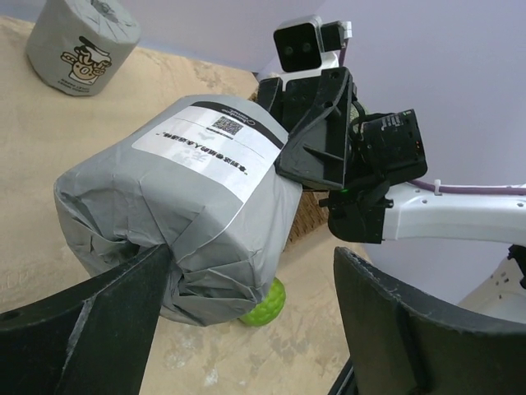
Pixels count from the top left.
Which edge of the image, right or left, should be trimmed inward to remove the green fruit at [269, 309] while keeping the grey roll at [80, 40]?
right
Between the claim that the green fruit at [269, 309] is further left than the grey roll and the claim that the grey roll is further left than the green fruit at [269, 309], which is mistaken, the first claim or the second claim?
the first claim
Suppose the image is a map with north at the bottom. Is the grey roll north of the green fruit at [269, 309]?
no
